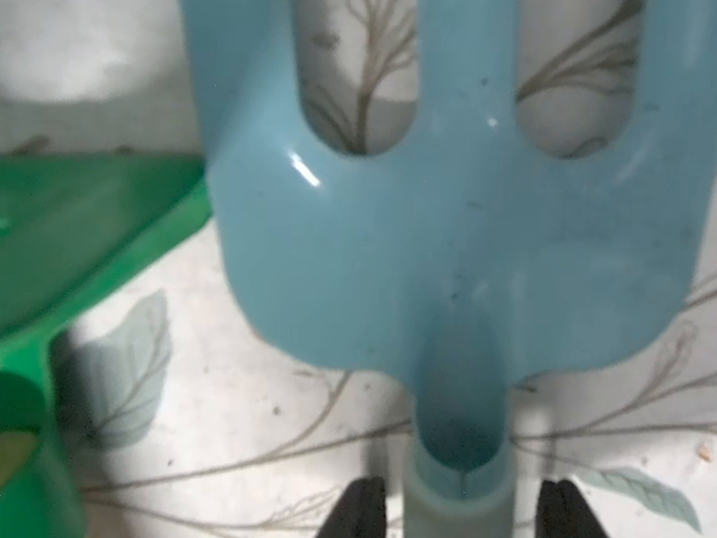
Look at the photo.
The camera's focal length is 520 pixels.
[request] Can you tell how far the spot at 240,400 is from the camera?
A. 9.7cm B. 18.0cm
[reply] A
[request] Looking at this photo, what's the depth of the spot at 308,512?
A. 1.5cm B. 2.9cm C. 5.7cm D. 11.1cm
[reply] D
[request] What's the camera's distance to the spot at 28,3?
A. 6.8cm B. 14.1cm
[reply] A
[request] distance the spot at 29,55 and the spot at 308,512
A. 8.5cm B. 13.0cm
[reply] A
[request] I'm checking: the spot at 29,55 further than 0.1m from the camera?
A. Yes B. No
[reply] B
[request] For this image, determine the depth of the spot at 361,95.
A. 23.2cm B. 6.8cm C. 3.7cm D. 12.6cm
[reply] B
